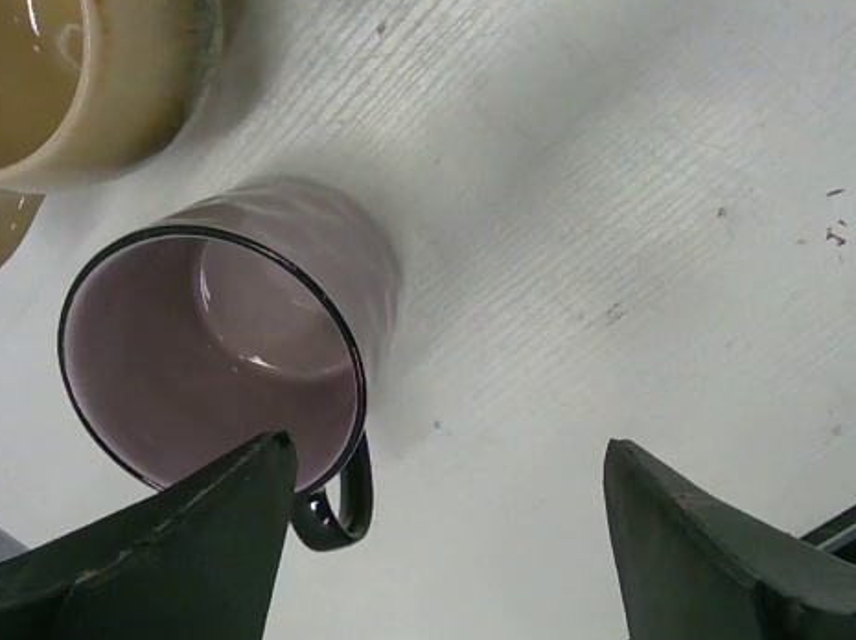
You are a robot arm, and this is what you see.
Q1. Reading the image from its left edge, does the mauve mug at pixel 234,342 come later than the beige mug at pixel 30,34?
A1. yes

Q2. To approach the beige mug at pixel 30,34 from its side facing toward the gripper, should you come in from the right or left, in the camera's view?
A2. right

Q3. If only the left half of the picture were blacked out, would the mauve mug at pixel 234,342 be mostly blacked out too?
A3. yes

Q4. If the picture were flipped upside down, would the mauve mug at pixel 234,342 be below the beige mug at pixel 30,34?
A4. no

